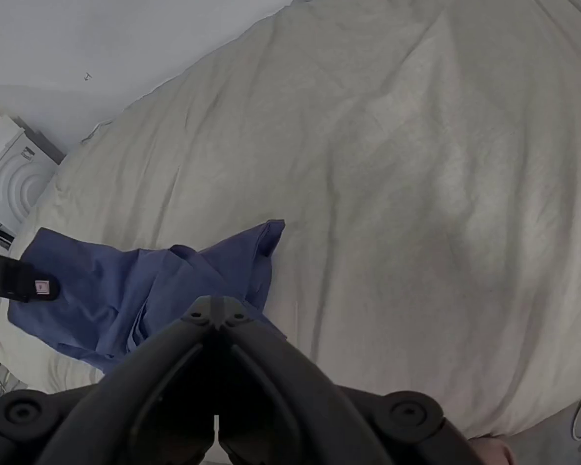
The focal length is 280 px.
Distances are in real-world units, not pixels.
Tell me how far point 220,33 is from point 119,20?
0.462m

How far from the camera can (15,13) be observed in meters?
0.553

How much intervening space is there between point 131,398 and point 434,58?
459mm

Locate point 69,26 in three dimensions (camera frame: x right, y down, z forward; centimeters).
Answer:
(-96.4, -91.5, 72.7)

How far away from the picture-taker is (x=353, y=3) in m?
0.542

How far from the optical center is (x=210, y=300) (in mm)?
105

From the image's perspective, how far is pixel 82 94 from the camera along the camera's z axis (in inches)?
40.98

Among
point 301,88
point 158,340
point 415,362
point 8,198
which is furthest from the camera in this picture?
point 8,198

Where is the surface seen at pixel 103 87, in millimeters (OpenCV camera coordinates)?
(-910, -708, 1030)

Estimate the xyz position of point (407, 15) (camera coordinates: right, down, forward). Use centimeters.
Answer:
(25.6, -38.5, 40.3)

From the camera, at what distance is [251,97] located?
0.501m

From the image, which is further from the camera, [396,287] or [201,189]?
[201,189]

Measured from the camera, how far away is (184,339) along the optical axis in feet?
0.256

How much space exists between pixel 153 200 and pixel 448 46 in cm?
56.1

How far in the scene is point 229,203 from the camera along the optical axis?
382 millimetres

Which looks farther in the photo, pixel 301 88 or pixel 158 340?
pixel 301 88

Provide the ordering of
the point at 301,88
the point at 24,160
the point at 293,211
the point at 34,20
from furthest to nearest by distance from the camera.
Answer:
the point at 24,160 → the point at 34,20 → the point at 301,88 → the point at 293,211

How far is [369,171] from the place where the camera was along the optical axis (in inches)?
12.16

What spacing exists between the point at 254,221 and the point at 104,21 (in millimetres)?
1212

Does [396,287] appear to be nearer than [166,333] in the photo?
No

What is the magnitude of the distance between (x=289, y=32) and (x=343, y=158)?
52.0 centimetres

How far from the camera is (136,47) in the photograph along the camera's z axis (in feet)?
2.961

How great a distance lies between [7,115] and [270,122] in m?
1.788
